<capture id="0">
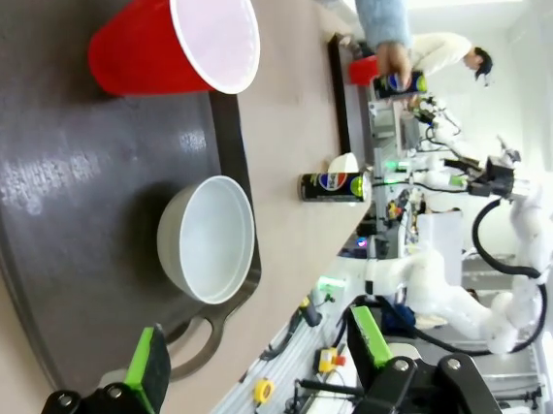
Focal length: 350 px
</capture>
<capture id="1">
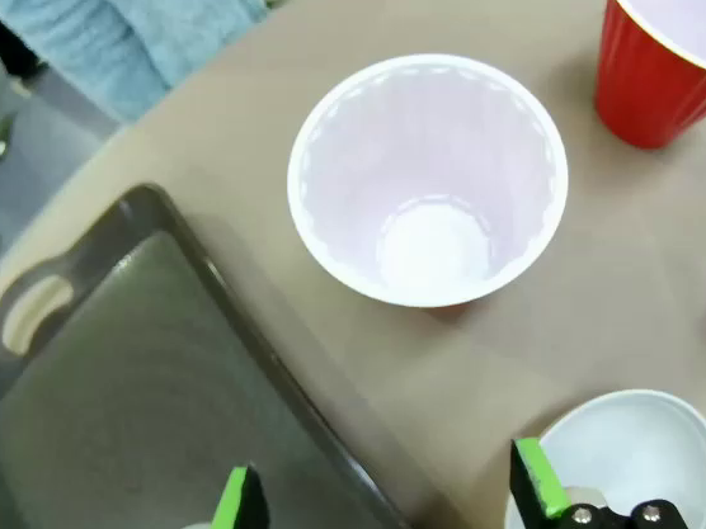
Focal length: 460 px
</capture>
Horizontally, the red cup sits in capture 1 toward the right.
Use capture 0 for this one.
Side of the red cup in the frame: left.
